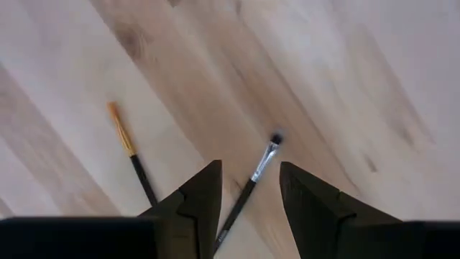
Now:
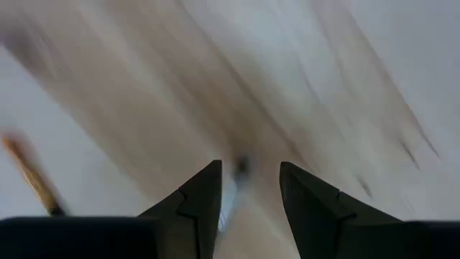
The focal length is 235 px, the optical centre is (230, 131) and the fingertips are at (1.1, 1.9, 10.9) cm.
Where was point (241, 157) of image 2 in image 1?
[274, 133]
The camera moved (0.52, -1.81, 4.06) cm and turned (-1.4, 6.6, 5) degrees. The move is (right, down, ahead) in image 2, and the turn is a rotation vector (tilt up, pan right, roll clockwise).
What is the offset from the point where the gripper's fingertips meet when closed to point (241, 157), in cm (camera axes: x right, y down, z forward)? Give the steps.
Match in image 1: (274, 133)
Lens distortion: small
Corrected for the turn = (274, 133) rotated by (1.4, -6.6, -5) degrees = (246, 125)
Parallax in y = 125 - 157 = -32 px
Pixels from centre = 125 - 131 = -6 px
Depth = (focal length * move down - pixels from centre * move ahead) / parallax = (235 * (-1.81) - (-6) * 4.06) / (-32) = (-425.35 - (-24.36)) / (-32) = -400.99 / (-32) = 12.5 cm
Right of the camera = (x - centre x) * depth / focal length = (241 - 230) * 12.5 / 235 = 0.6 cm
Down from the camera = (y - centre y) * depth / focal length = (157 - 131) * 12.5 / 235 = 1.4 cm
From the fingertips = (right, down, depth) - fingertips = (0.6, 1.4, 12.5) - (1.1, 1.9, 10.9) = (-0.5, -0.5, 1.6) cm
Between the fingers? no
